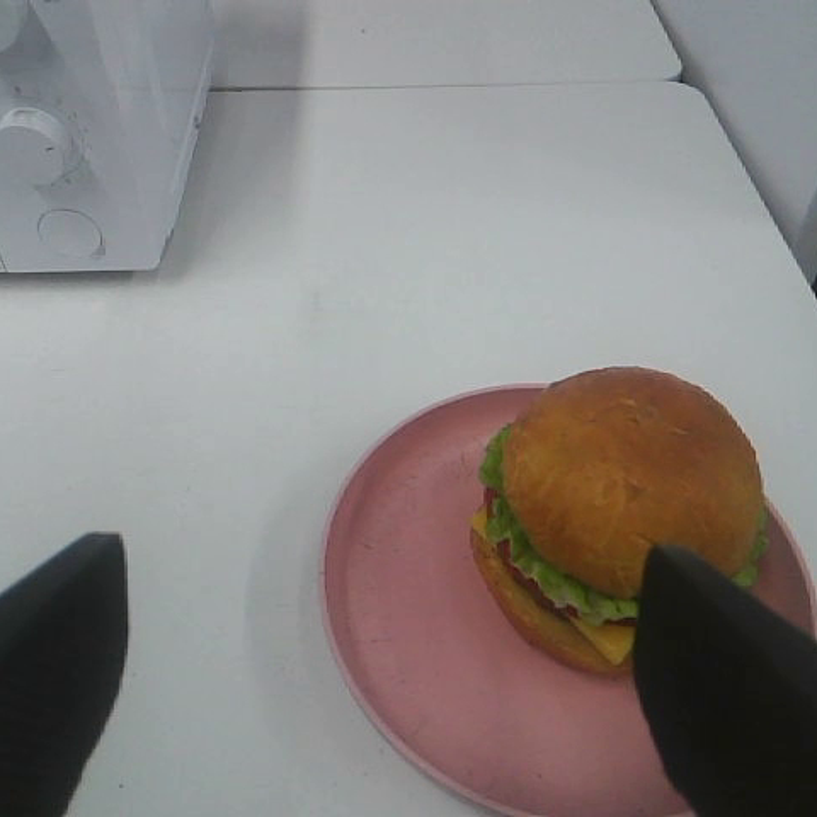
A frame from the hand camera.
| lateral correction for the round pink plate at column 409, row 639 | 0.011m to the right |
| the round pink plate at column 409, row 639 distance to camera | 0.367m |
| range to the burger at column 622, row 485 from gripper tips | 0.207m |
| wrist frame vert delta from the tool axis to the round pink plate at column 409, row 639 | 0.164m down |
